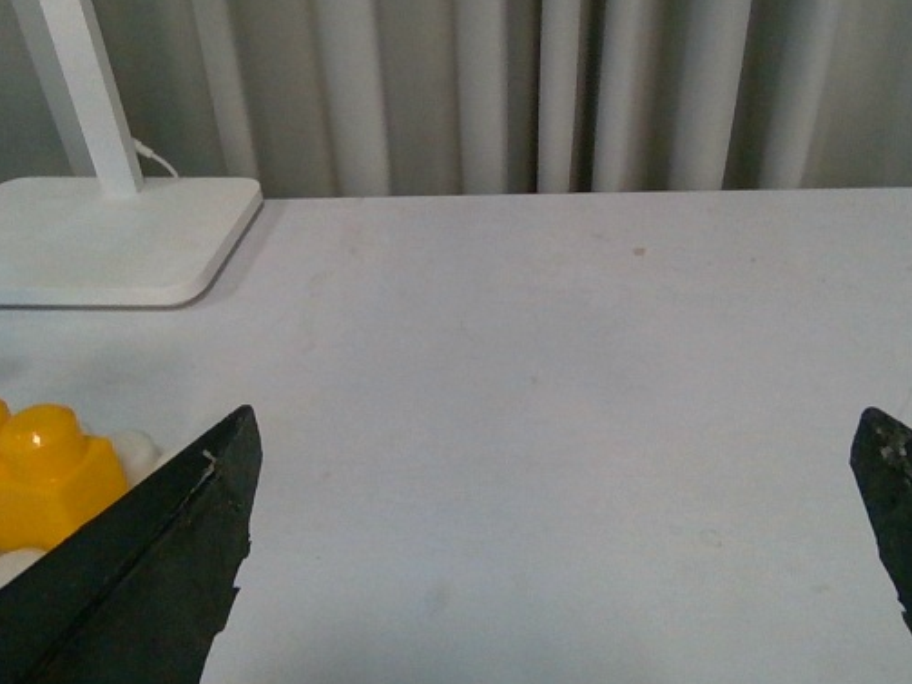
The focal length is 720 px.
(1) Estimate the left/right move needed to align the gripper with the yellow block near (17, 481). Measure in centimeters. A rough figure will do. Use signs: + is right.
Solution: -17
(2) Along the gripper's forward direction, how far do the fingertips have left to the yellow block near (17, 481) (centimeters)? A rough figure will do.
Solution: 10
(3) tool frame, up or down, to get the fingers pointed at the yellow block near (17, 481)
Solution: down
